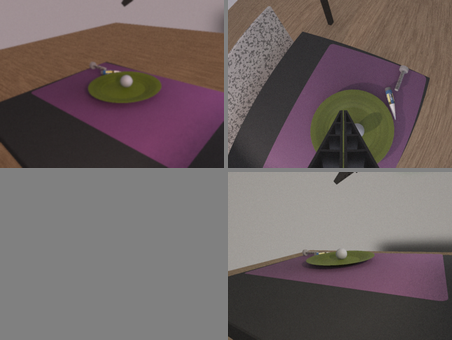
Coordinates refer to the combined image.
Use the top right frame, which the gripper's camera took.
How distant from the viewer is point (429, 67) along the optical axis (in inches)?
49.03

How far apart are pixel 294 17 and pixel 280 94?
1.804 meters

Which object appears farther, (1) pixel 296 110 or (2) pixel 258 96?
(2) pixel 258 96

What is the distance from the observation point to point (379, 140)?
1.141 ft

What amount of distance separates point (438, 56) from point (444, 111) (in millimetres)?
599

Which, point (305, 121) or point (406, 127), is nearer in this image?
point (406, 127)

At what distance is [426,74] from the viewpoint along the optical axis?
122.6cm

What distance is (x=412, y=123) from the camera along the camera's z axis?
14.05 inches

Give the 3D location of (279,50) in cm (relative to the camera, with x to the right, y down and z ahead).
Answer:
(-31.1, -17.1, 68.0)

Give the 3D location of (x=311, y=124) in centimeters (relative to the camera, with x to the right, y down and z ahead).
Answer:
(-8.1, 11.5, 38.7)

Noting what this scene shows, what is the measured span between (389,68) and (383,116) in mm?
155

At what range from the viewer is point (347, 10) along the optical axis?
5.725 ft

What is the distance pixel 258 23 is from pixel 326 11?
1125 mm

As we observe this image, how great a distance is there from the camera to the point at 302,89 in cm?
45.6

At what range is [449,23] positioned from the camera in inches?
55.78

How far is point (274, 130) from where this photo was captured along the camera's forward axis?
415mm

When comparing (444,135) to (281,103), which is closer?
(281,103)
